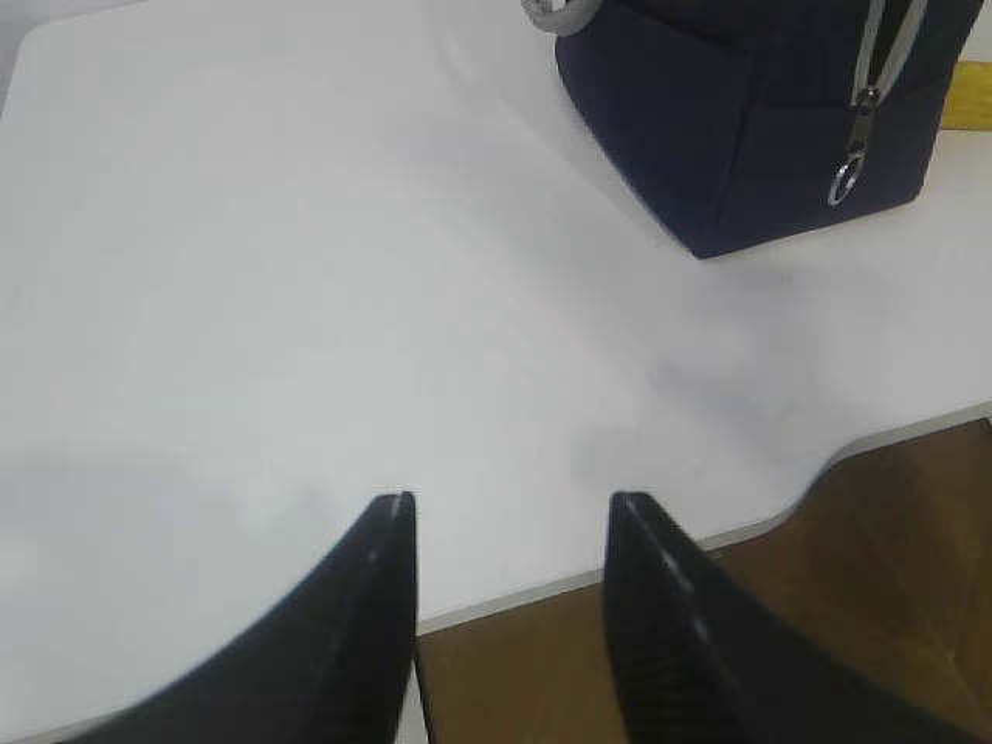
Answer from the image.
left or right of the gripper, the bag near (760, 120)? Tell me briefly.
I'm going with right.

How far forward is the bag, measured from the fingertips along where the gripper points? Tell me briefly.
Roughly 28.2 cm.

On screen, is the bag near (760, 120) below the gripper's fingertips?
No.

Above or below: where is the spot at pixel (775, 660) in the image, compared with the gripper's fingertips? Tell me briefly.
The spot at pixel (775, 660) appears below the gripper's fingertips in the image.

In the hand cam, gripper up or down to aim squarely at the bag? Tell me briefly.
I'd say up.

